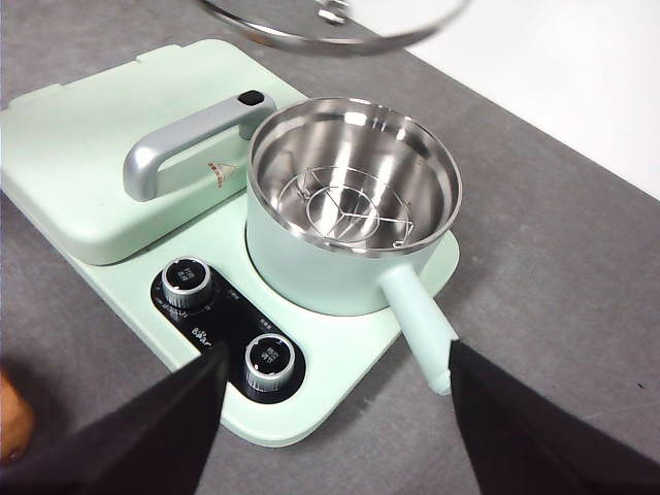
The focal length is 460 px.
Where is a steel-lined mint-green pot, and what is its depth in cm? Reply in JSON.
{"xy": [354, 188], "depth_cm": 39.5}
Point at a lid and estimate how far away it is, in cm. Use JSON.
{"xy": [69, 134], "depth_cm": 37.7}
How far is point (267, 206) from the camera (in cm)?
30.3
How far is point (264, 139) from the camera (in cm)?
34.5
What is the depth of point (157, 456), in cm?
8.4
